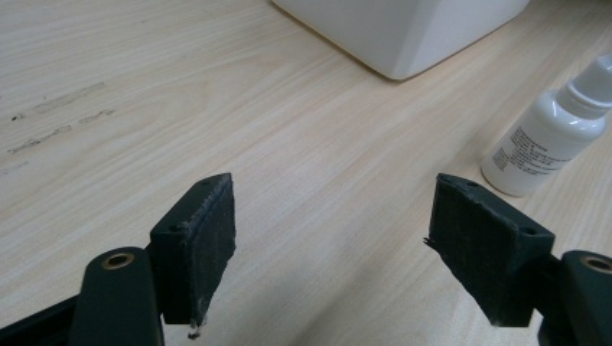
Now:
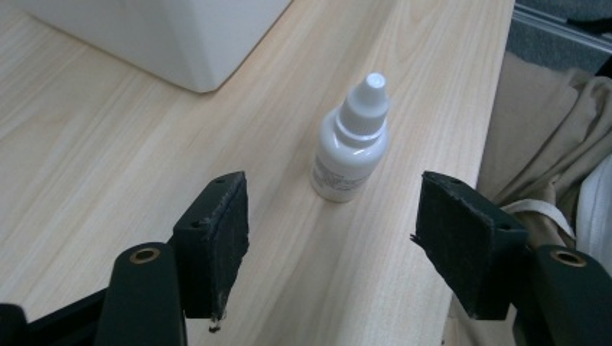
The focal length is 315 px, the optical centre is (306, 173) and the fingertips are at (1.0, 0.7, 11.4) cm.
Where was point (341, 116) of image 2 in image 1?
[577, 80]
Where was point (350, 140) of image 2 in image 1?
[580, 104]
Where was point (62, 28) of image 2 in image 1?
[292, 11]
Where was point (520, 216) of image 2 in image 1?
out of view
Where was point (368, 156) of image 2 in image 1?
[592, 128]
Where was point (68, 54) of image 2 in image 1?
[287, 29]
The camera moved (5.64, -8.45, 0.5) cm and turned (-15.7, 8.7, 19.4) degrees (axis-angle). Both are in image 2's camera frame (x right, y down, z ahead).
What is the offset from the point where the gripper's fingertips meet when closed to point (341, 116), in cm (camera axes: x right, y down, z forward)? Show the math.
Same point in image 1: (577, 80)
Lens distortion: small
Without the rotation = (577, 80) rotated by (15.7, -8.7, -19.4) degrees = (478, -93)
Shift in y = -93 − 116 = -209 px
Pixels from centre = -93 − 173 = -266 px
Depth = (focal length × move down − pixels from centre × move ahead) / shift = (315 × (-8.45) − (-266) × 0.5) / (-209) = (-2661.75 − (-133)) / (-209) = -2528.75 / (-209) = 12.1 cm
Right of the camera = (x − centre x) × depth / focal length = (341 − 306) × 12.1 / 315 = 1.3 cm
Down from the camera = (y − centre y) × depth / focal length = (116 − 173) × 12.1 / 315 = -2.2 cm
From the fingertips = (right, down, depth) − fingertips = (1.3, -2.2, 12.1) − (1.0, 0.7, 11.4) = (0.3, -2.9, 0.7) cm
If I closed now, would that point be between the fingertips? no
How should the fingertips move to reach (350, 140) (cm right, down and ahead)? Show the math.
Same point in image 1: (580, 104)
Lens distortion: small
Without the rotation = (580, 104) rotated by (15.7, -8.7, -19.4) degrees = (484, -66)
Shift in y = -66 − 140 = -206 px
Pixels from centre = -66 − 173 = -239 px
Depth = (focal length × move down − pixels from centre × move ahead) / shift = (315 × (-8.45) − (-239) × 0.5) / (-206) = (-2661.75 − (-119.5)) / (-206) = -2542.25 / (-206) = 12.3 cm
Right of the camera = (x − centre x) × depth / focal length = (350 − 306) × 12.3 / 315 = 1.7 cm
Down from the camera = (y − centre y) × depth / focal length = (140 − 173) × 12.3 / 315 = -1.3 cm
From the fingertips = (right, down, depth) − fingertips = (1.7, -1.3, 12.3) − (1.0, 0.7, 11.4) = (0.7, -2.0, 0.9) cm
If I closed now, would that point be between the fingertips? no
